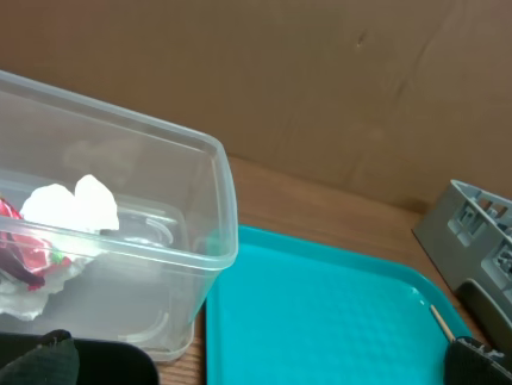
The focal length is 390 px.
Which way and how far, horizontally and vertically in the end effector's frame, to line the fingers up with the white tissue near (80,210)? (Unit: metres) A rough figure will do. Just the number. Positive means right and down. -0.15, 0.06
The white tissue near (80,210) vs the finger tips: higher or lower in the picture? higher
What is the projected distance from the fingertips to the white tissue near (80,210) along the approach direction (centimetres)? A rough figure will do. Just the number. 21
